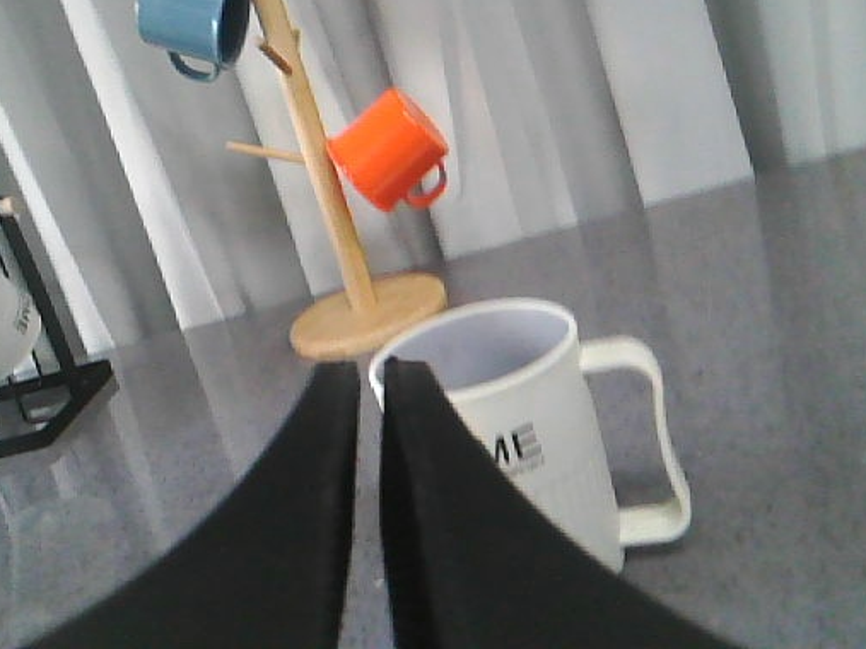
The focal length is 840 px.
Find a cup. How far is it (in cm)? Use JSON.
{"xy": [525, 427], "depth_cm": 29.6}
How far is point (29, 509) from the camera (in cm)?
55.0
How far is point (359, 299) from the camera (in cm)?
69.0
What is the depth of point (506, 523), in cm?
7.4
